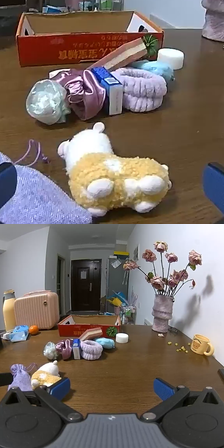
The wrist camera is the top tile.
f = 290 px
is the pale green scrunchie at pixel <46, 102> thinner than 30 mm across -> No
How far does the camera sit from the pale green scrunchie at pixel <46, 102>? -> 403 mm
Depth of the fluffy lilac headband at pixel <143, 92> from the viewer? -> 459 mm
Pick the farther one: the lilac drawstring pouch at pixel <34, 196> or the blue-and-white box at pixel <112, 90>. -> The blue-and-white box
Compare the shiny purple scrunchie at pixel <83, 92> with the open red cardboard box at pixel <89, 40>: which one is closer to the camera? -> The shiny purple scrunchie
